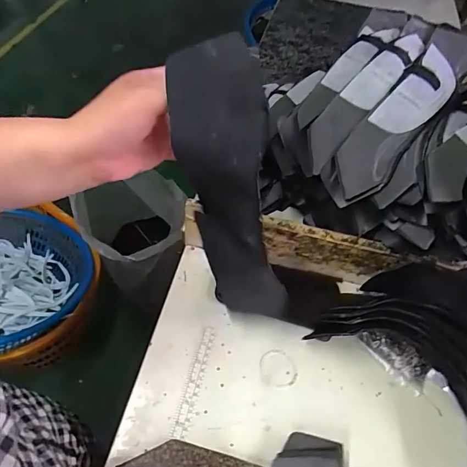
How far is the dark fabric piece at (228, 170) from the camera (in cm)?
39.1
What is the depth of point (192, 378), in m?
0.49
